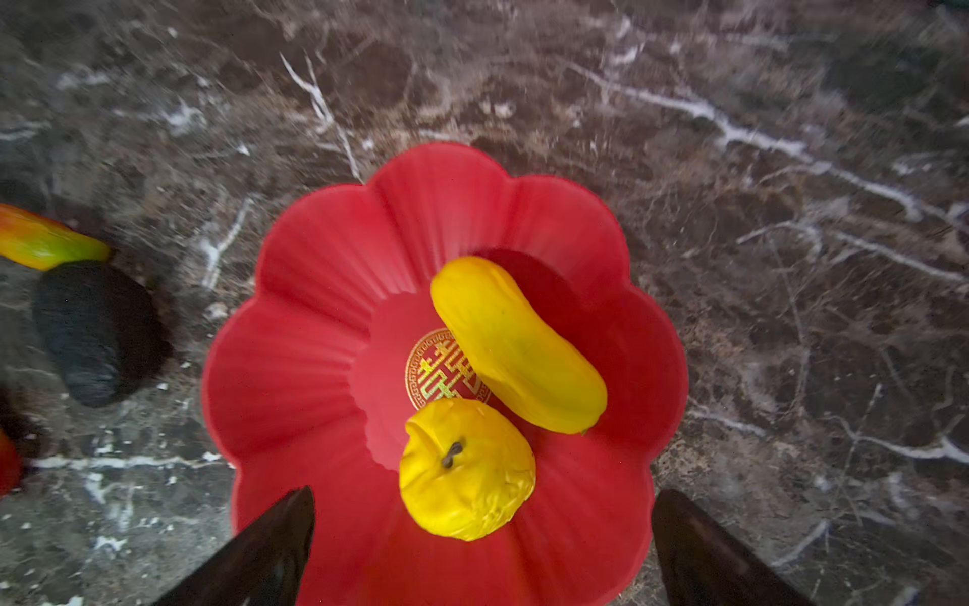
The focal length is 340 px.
For a grab at the centre of this view, which way should the robot correct to get the fruit bowl at (334, 352), right or left?
[A] right
[B] left
Answer: B
If this photo were flipped horizontally, which side would the fruit bowl at (334, 352) be on, left or right?
[A] left
[B] right
Answer: B
